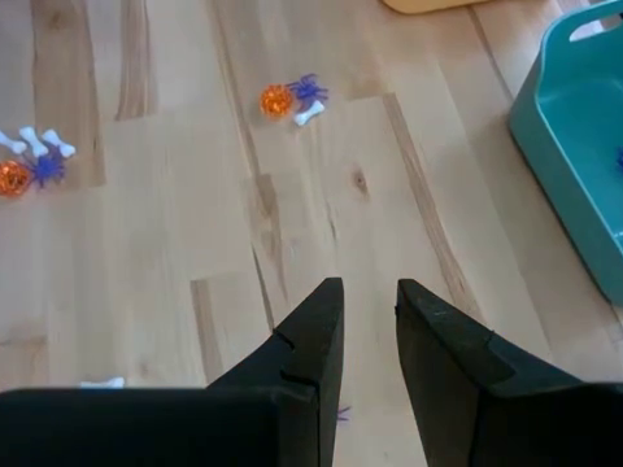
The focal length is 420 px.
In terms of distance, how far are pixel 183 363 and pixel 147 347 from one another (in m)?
0.025

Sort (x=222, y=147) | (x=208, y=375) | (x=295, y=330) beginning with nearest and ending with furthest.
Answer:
(x=295, y=330)
(x=208, y=375)
(x=222, y=147)

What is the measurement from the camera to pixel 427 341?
8.0 cm

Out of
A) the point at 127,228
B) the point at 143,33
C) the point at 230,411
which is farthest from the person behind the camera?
the point at 143,33

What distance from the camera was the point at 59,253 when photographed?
27.9cm

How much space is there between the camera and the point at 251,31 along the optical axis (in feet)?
1.110

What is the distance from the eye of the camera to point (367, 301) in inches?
10.81

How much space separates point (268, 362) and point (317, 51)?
1.041ft

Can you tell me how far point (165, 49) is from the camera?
33.0 cm

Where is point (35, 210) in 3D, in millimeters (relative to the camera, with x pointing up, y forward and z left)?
(15, 287, 182)

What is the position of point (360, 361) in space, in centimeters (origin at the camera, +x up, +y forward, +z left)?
(-8.0, 26.3, -3.1)

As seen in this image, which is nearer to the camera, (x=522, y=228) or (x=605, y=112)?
(x=522, y=228)

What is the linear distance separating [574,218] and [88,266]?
1.051 ft

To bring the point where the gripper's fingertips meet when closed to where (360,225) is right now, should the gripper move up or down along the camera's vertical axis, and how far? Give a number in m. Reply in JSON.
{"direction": "up", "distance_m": 0.024}

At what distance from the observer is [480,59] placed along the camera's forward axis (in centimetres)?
33.7

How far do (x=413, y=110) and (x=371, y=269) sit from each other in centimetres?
13.1

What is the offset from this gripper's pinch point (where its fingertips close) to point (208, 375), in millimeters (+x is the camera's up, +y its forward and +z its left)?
(-68, 150, 79)

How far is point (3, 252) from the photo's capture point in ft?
0.912

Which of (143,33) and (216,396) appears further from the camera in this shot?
(143,33)

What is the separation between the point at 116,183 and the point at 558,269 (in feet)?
1.026

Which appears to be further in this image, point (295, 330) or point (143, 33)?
point (143, 33)

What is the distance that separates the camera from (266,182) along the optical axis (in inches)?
11.75

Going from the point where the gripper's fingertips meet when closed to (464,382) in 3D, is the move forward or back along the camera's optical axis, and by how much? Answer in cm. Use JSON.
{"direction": "back", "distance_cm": 4.4}

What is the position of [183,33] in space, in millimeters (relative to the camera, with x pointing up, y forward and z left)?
(158, 336, 100)

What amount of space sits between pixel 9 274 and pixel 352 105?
257mm

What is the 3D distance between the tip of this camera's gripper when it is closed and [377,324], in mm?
169

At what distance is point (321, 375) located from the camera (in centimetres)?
6.1
